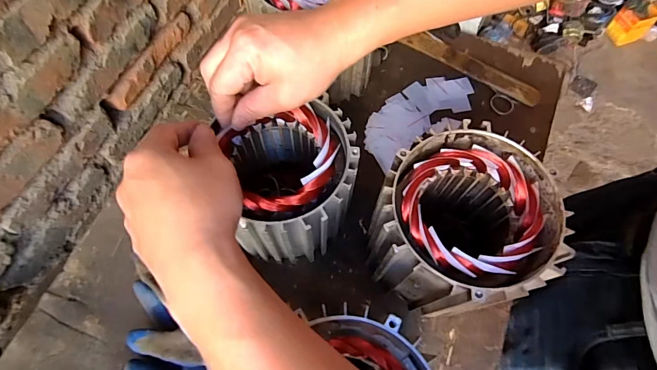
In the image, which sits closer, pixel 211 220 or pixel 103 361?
pixel 211 220

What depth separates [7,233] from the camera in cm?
51.6

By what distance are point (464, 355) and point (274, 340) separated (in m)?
0.283

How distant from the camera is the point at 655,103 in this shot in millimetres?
1307

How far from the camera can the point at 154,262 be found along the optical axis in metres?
0.208

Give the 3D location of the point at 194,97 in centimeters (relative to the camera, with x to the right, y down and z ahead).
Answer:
(-17.8, -11.6, 50.9)

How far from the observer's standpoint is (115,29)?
0.563 m

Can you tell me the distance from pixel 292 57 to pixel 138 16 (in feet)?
1.456

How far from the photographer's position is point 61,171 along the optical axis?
564 mm

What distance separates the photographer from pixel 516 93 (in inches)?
19.89

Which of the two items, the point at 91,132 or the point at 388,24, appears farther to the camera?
the point at 91,132

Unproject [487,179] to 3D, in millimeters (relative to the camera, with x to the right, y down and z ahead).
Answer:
(143, -5, 342)

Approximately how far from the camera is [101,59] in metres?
0.563

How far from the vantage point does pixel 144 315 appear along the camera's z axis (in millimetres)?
394

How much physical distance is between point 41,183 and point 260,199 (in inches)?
16.25

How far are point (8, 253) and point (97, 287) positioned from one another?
8.94 inches

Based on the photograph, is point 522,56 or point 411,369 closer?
point 411,369

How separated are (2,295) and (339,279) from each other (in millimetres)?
492

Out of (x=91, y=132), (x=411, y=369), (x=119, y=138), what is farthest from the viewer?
(x=119, y=138)

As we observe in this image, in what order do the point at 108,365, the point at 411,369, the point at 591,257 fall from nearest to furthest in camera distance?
the point at 411,369, the point at 108,365, the point at 591,257

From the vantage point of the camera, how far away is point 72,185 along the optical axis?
1.954 feet

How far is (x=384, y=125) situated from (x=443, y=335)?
25.9cm

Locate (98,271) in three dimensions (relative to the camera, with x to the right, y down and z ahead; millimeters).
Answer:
(-247, 93, 410)
